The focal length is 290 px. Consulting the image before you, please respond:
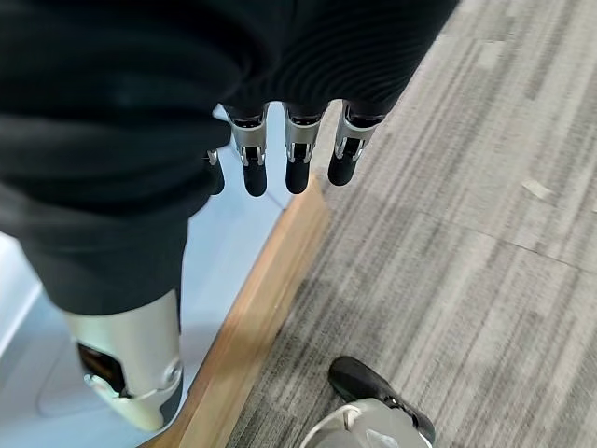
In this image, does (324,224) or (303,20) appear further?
(324,224)

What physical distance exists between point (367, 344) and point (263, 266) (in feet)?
0.85

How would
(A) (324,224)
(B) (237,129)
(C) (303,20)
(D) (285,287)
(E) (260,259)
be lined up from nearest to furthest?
(C) (303,20) → (B) (237,129) → (E) (260,259) → (D) (285,287) → (A) (324,224)

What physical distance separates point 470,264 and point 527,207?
145 mm

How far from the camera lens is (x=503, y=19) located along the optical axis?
651mm

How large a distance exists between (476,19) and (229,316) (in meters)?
0.84

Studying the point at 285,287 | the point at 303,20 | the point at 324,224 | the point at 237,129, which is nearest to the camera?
the point at 303,20

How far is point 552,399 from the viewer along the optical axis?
1.467 ft

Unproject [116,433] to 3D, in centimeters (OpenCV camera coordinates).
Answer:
(-17.6, 20.5, 30.9)

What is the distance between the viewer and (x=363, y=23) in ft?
0.21

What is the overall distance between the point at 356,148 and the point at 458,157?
0.55m

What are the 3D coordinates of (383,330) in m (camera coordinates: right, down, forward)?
(0.180, 0.167, 0.533)

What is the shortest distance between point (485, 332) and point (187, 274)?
1.603 ft

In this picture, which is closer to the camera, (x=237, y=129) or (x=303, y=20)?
(x=303, y=20)

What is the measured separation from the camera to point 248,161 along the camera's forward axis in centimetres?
16.3

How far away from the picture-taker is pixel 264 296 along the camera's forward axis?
1.486 ft

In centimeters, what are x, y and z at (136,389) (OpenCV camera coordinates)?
(-3.8, 3.9, 7.7)

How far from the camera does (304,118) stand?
13.2 centimetres

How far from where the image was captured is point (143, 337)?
70mm

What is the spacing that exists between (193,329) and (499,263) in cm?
51.4

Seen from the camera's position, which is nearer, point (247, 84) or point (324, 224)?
point (247, 84)

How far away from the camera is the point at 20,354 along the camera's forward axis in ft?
0.64

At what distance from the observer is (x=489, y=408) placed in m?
0.47
